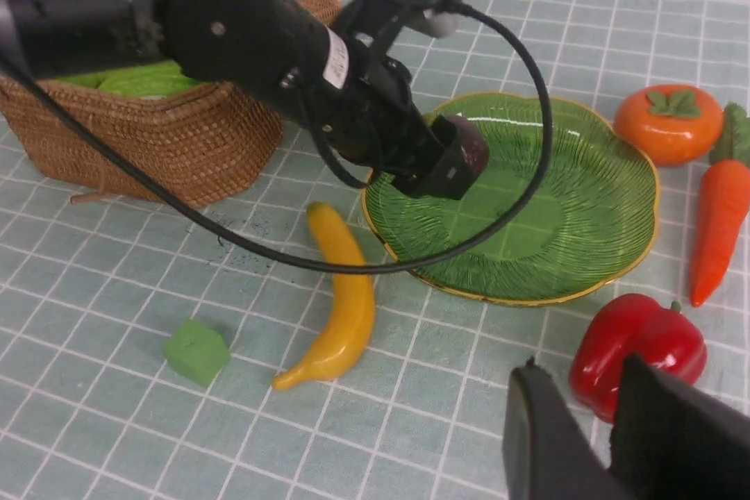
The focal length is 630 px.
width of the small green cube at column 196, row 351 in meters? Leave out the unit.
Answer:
0.047
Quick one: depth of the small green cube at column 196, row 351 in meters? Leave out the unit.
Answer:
0.497
